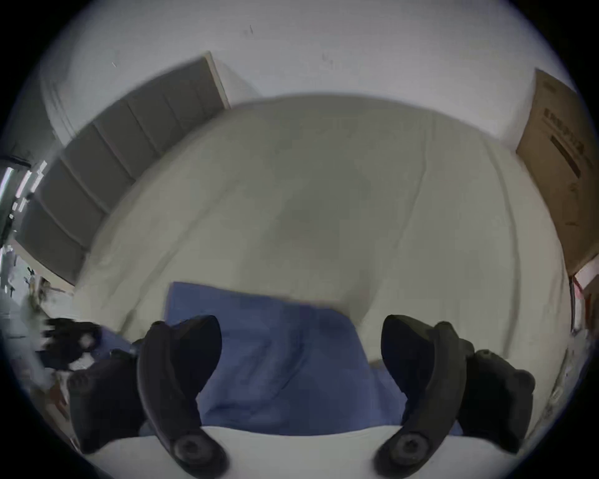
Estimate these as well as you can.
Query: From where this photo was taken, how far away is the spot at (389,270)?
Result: 16.5 centimeters
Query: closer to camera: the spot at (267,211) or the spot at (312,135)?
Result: the spot at (267,211)
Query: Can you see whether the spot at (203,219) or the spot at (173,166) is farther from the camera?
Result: the spot at (173,166)
